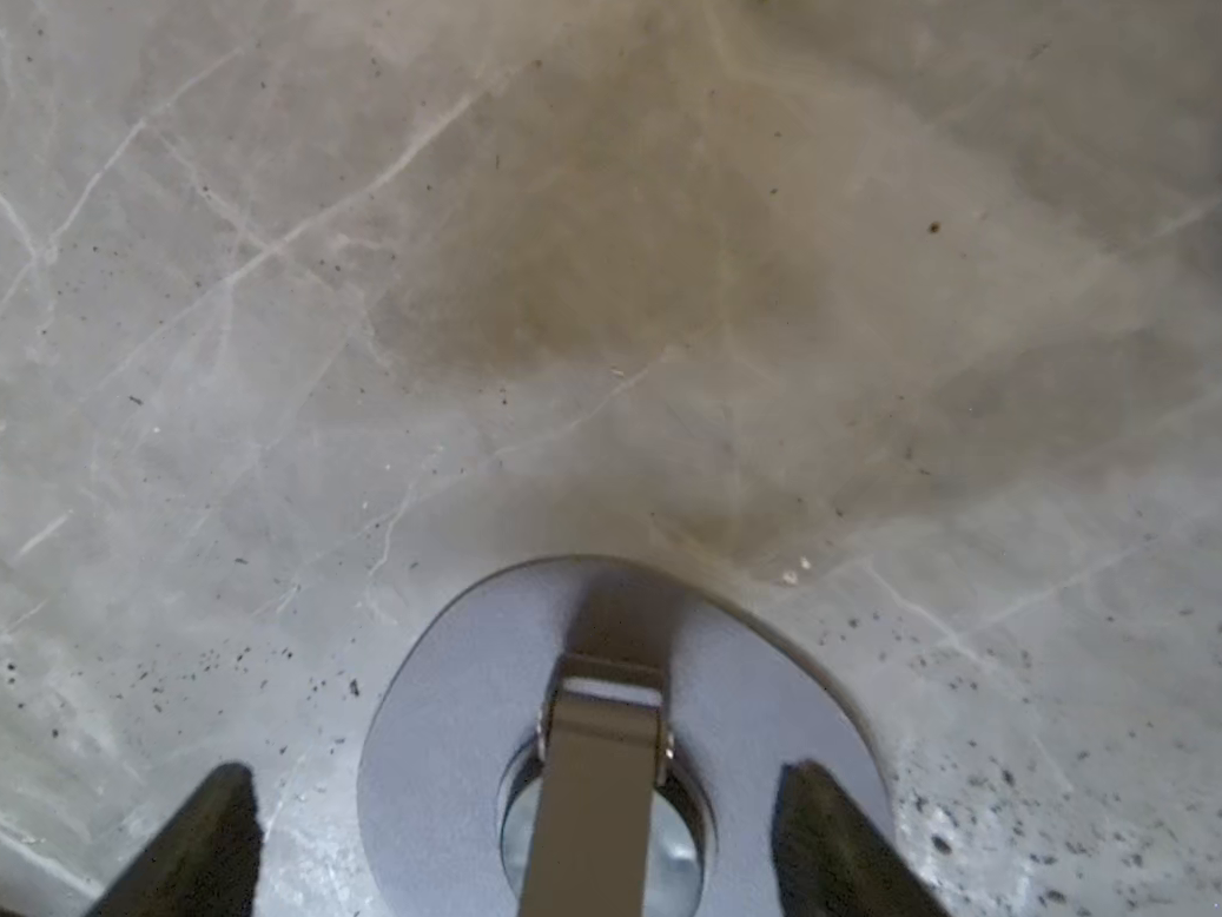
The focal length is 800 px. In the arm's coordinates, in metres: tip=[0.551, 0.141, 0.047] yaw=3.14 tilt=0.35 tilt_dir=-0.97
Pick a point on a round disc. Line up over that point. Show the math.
Round disc: at (755, 718)
Spot straight below the gripper: (547, 666)
Offset right in the picture ≈ 0.032 m
Offset up in the picture ≈ -0.008 m
Picture right, in the arm's axes = (cos(yaw), sin(yaw)) = (cos(3.14), sin(3.14)) = (-1.000, 0.002)
Picture up, in the arm's axes = (-sin(yaw), cos(yaw)) = (-0.002, -1.000)
Move = offset right * picture right + offset up * picture up = 0.032 * (-1.000, 0.002) + (-0.008) * (-0.002, -1.000) = (-0.032, 0.008) m
Target = tip + move = (0.551, 0.141) + (-0.032, 0.008) = (0.519, 0.149) m
Distance to move = sqrt((-0.032)^2 + 0.008^2) = 0.033 m
Lined up before the move (within 0.02 m)? 0.033 >= 0.02, so no
